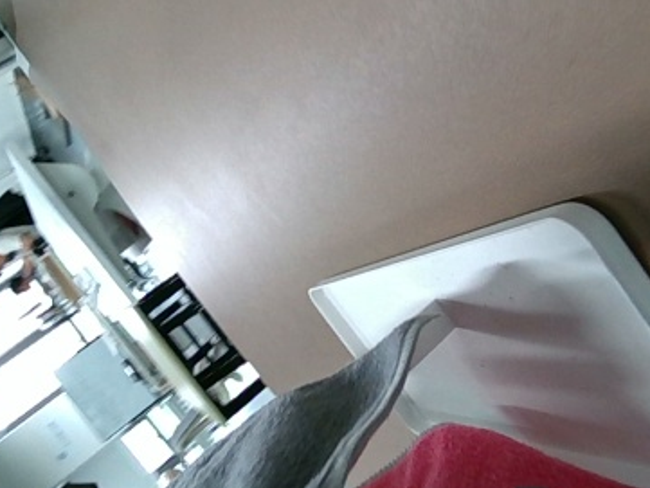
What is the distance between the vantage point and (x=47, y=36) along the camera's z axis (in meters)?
0.55

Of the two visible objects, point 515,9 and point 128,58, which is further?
point 128,58

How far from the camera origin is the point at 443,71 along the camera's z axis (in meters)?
0.20

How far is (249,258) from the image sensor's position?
0.48 m

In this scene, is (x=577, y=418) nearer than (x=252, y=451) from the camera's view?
No

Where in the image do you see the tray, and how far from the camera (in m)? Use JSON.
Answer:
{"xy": [616, 371], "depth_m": 0.212}

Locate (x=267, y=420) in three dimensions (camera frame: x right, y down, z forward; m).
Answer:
(-0.018, 0.056, 0.225)

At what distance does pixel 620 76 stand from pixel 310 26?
11.8cm

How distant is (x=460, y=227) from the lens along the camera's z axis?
240mm

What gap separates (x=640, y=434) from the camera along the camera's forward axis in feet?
0.74

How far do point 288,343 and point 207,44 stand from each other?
0.28 m

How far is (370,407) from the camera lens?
209 millimetres

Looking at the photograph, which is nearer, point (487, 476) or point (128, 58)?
point (487, 476)

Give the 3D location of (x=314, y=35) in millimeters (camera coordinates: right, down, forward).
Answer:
(-4, -71, 238)

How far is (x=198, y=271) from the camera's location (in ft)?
2.11

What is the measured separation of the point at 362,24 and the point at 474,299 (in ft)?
0.36

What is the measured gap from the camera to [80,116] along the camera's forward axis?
63.1 cm

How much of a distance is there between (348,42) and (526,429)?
0.18 metres
